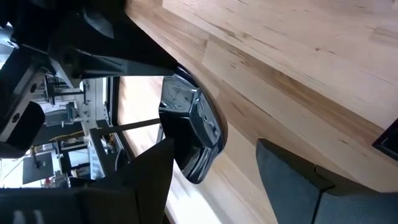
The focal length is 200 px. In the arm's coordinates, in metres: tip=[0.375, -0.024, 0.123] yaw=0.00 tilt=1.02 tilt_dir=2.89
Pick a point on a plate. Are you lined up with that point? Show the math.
Plate: pixel (192, 134)
Spot straight below the gripper: (325, 127)
Gap right in the image: about -0.041 m
Gap up in the image: about -0.002 m
Image right, in the arm's axes = (cos(yaw), sin(yaw)) = (cos(0.00), sin(0.00)) = (1.000, 0.000)
Image up, in the arm's axes = (-sin(yaw), cos(yaw)) = (0.000, 1.000)
Move = gap right * image right + gap up * image up = -0.041 * (1.000, 0.000) + (-0.002) * (0.000, 1.000) = (-0.041, -0.002) m
Goal = tip + move = (0.375, -0.024) + (-0.041, -0.002) = (0.334, -0.026) m
Distance to move = sqrt((-0.041)^2 + (-0.002)^2) = 0.041 m
Lined up (within 0.02 m)? 0.041 >= 0.02, so no
